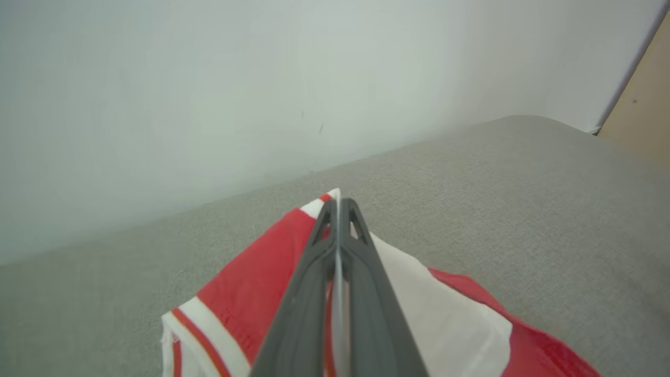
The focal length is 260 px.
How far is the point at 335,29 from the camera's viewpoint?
40.2cm

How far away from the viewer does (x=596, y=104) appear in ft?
2.911

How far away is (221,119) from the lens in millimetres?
402

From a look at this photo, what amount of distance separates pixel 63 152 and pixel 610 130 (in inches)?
61.43

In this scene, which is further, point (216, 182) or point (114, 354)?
point (216, 182)

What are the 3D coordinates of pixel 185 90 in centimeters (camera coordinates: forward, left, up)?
(35.9, 21.9, 16.1)

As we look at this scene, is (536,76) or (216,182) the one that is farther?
(536,76)

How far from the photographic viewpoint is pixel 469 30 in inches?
19.83

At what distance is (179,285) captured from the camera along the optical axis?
0.221 metres

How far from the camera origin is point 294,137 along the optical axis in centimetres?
47.4

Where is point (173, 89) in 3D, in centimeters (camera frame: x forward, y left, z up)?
(35.3, 23.2, 15.9)

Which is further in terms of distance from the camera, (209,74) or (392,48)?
(392,48)

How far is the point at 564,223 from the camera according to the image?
270mm

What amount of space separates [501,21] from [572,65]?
37.7cm

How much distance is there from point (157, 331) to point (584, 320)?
339 millimetres

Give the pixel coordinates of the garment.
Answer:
[251,293]

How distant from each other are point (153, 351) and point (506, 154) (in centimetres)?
48.9

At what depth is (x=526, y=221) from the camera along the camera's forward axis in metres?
0.273
